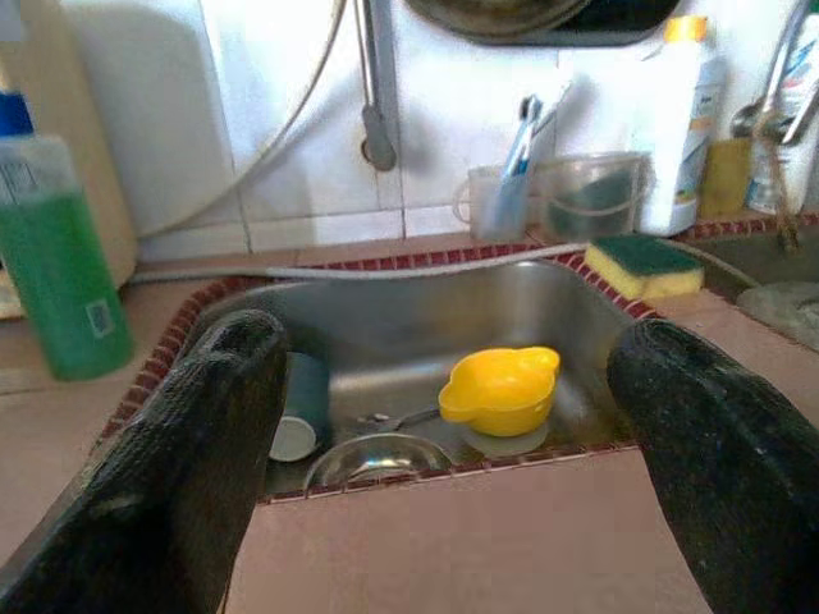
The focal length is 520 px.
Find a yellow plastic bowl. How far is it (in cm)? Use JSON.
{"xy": [499, 393], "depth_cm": 52.6}
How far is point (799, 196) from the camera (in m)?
0.632
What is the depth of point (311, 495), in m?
0.269
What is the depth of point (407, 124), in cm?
59.0
